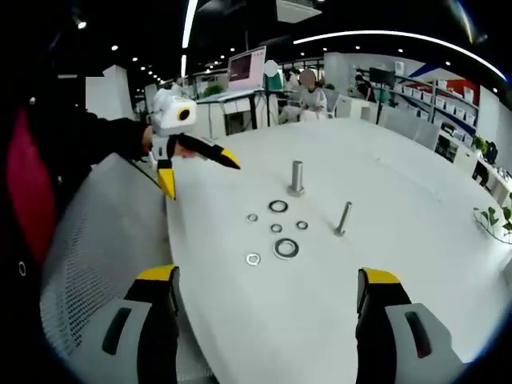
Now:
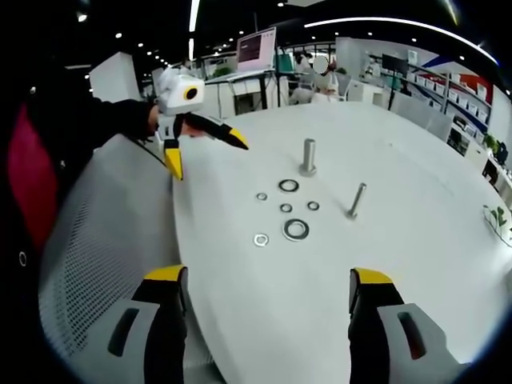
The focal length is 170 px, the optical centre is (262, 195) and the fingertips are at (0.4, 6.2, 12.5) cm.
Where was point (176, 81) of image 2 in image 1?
[169, 102]
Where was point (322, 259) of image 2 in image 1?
[312, 276]
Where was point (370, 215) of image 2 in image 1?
[358, 232]
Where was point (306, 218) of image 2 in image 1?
[296, 237]
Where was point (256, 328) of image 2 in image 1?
[251, 343]
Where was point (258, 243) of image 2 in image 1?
[250, 262]
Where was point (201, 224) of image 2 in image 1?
[194, 243]
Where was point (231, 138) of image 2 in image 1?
[223, 159]
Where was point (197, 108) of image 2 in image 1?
[189, 129]
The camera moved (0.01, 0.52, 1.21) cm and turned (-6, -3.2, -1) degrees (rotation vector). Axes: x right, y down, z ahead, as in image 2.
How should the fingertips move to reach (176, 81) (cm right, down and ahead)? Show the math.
In image 1: (169, 102)
Lens distortion: too large to triangulate
Depth by eye ≈ 18.2 cm
Right of the camera ≈ -12.4 cm
Down from the camera ≈ -16.6 cm
Offset = (right, down, depth) - fingertips = (-12.4, -16.6, 18.2) - (0.4, 6.2, 12.5) = (-12.8, -22.8, 5.7) cm
Between the fingers? no
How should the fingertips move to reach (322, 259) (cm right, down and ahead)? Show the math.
In image 1: (312, 276)
Lens distortion: too large to triangulate
Depth by eye ≈ 18.4 cm
Right of the camera ≈ 7.2 cm
Down from the camera ≈ 7.6 cm
Offset = (right, down, depth) - fingertips = (7.2, 7.6, 18.4) - (0.4, 6.2, 12.5) = (6.8, 1.4, 5.9) cm
Between the fingers? no
